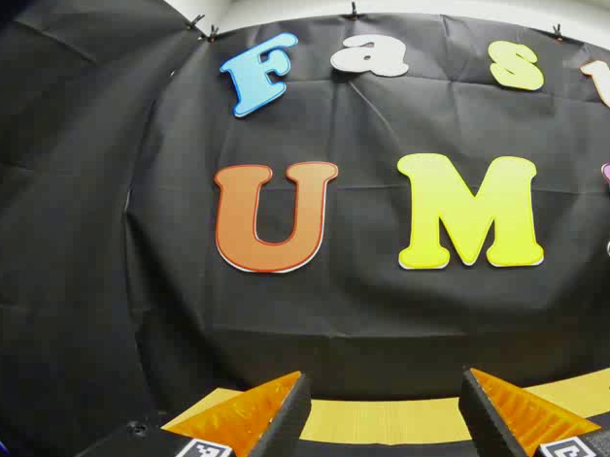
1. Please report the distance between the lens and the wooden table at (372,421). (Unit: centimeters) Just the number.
45.1
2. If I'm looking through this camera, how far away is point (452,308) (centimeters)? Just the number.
53.1
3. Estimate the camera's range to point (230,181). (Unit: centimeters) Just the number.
69.0
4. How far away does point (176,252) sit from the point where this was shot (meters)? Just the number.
0.686
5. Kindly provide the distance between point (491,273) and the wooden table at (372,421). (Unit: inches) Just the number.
15.9
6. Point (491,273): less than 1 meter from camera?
Yes.
